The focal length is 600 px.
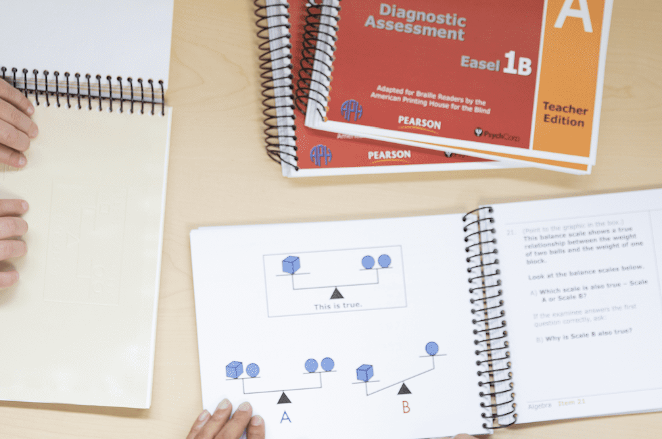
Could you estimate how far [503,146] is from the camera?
0.88 meters

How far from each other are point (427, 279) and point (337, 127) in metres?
0.25

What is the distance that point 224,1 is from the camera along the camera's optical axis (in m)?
0.87

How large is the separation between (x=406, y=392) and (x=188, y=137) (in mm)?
474

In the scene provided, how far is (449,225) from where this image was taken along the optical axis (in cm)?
88

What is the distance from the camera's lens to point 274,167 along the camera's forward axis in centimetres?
87

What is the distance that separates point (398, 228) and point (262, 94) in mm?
275

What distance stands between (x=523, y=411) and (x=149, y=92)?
696mm

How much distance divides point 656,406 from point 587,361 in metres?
0.12

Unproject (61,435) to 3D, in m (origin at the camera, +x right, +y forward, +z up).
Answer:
(-0.37, 0.79, -0.29)

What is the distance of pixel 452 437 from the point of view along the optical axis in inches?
33.1

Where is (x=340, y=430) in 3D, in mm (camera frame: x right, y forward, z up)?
(13, 832, -294)

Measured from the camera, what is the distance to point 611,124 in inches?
36.7

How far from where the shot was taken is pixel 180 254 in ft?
2.76

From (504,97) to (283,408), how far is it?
536 millimetres

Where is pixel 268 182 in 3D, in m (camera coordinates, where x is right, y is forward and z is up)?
(-0.09, 0.87, 0.05)

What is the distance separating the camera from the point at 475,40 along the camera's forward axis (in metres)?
0.87

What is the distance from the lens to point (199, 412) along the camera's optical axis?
82 centimetres
